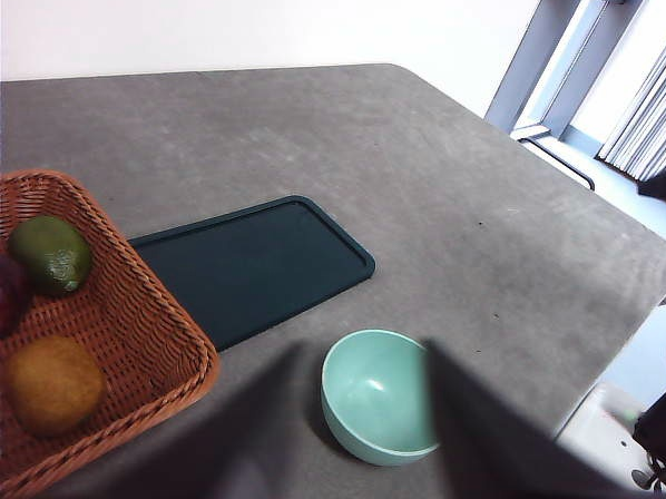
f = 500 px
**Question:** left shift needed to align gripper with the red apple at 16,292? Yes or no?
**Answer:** yes

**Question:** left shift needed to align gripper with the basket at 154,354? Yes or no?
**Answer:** yes

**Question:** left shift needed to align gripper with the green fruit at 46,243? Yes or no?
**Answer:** yes

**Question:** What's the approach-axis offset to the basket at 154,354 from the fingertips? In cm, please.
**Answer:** 24.6 centimeters ahead.

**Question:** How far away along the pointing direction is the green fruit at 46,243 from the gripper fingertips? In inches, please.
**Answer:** Around 11.3 inches to go.

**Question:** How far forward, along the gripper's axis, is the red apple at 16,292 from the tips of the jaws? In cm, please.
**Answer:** Still 24.2 centimeters.

